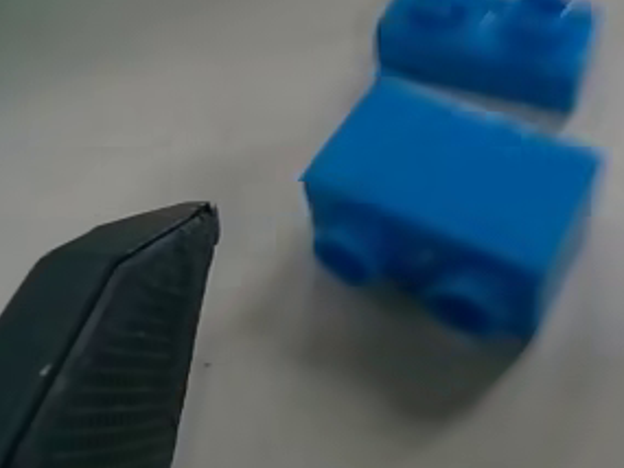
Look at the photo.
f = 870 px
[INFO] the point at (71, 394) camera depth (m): 0.067
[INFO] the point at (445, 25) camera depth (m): 0.134
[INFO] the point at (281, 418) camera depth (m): 0.111
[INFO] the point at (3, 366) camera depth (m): 0.068
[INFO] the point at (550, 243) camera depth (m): 0.101
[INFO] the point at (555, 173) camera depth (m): 0.107
